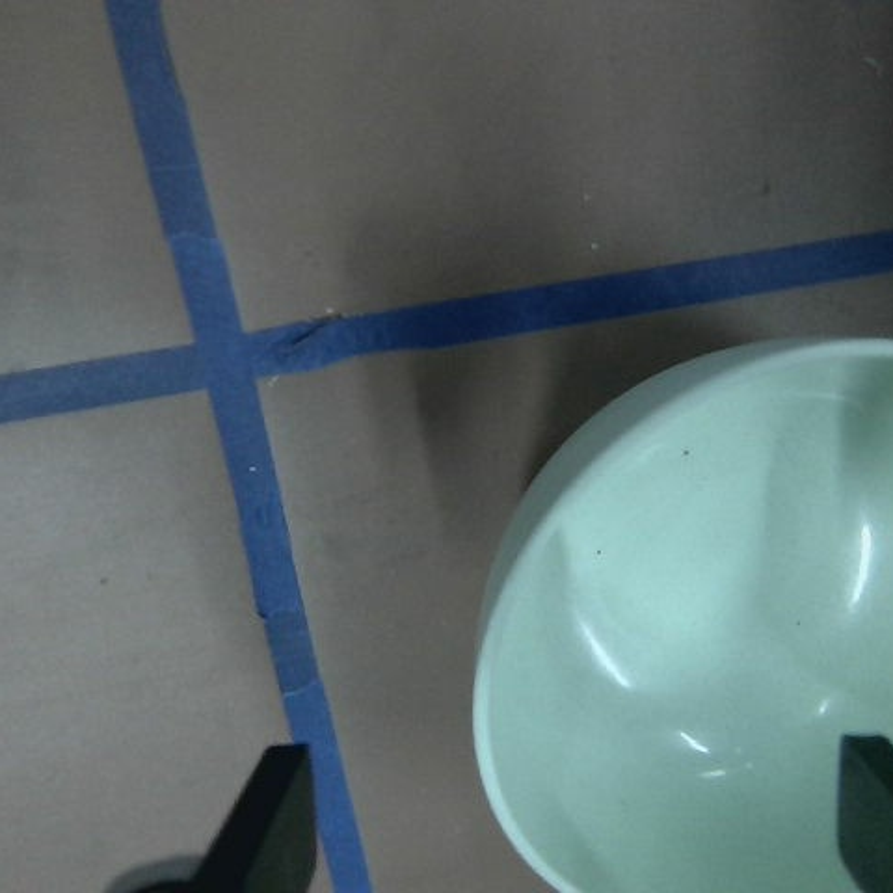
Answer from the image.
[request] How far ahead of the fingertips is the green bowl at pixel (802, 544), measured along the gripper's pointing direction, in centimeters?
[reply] About 6.5 cm.
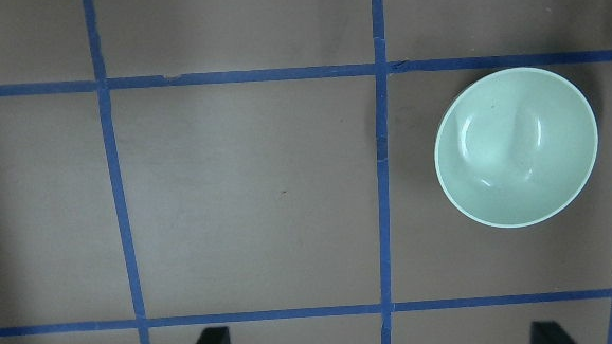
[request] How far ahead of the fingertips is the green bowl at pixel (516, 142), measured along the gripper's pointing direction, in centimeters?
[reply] About 30.0 cm.
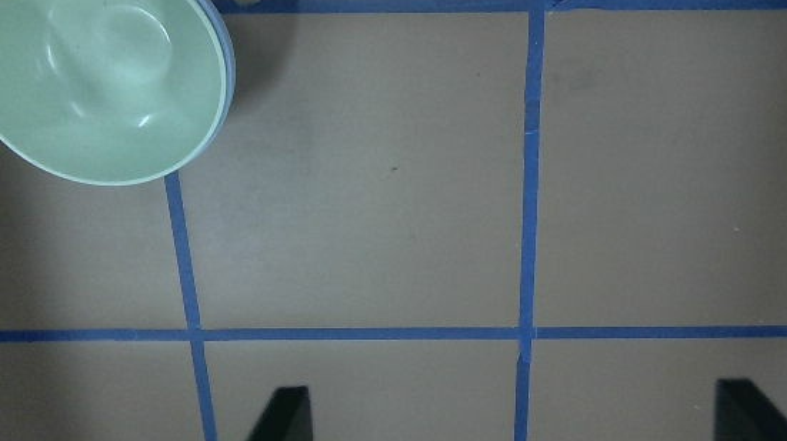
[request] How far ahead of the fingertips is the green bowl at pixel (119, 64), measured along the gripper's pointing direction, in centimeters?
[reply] About 27.2 cm.
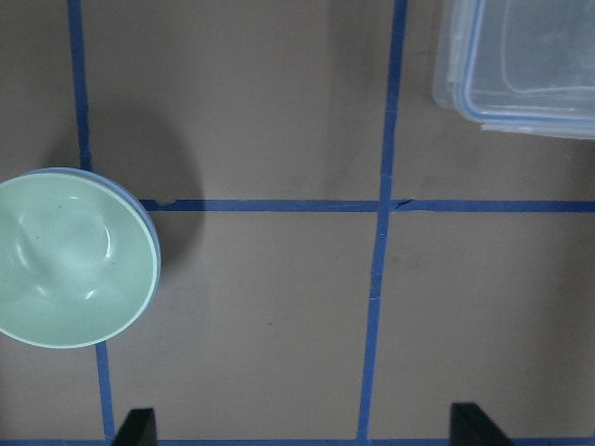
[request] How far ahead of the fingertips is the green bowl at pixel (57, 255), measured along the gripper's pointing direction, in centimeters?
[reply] About 24.4 cm.
